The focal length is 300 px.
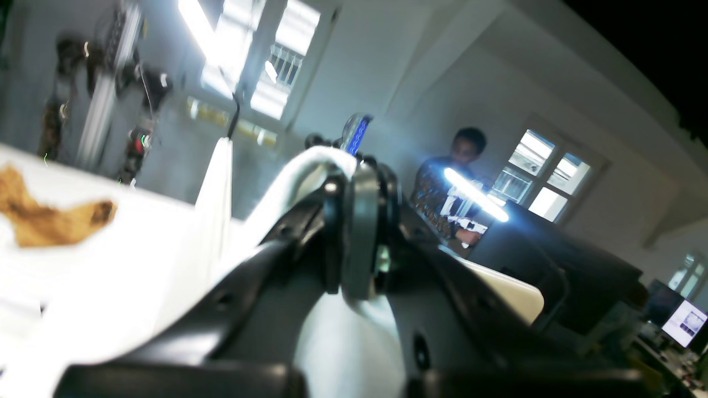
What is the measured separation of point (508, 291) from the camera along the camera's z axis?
2.369ft

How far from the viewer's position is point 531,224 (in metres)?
0.933

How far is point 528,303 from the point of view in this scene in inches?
29.25
